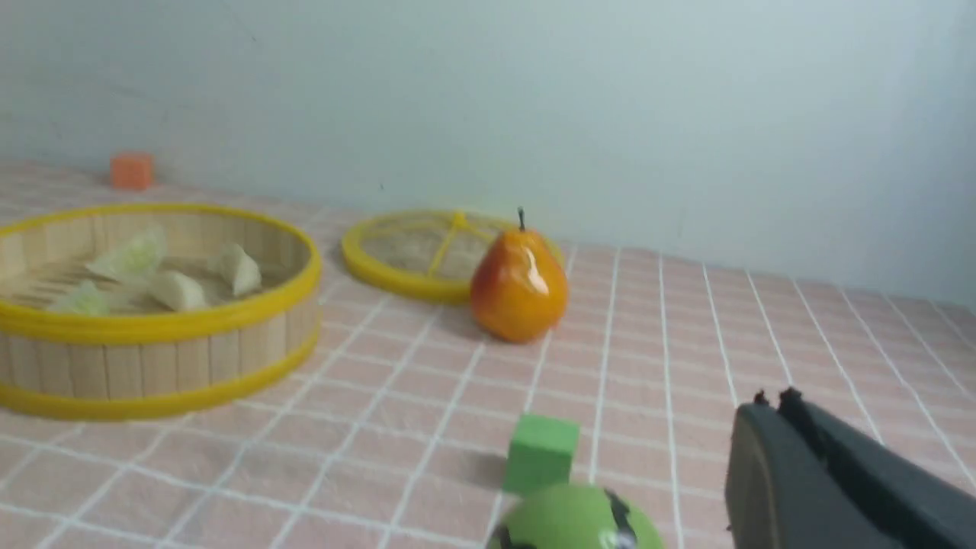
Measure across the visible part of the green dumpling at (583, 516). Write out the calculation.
Actual size ≈ 5.6 cm
Edge pixels: (505, 516), (646, 516)
Size in pixels = 646 − 505 = 141 px
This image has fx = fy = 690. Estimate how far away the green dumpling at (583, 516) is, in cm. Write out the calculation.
Distance = focal length × actual size / size in pixels = 690 × 5.6 / 141 = 27.4 cm
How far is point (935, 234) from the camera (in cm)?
73.4
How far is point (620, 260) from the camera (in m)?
0.767
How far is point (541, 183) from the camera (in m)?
0.790
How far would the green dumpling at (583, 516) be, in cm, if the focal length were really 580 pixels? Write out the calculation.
Distance = focal length × actual size / size in pixels = 580 × 5.6 / 141 = 23.0 cm
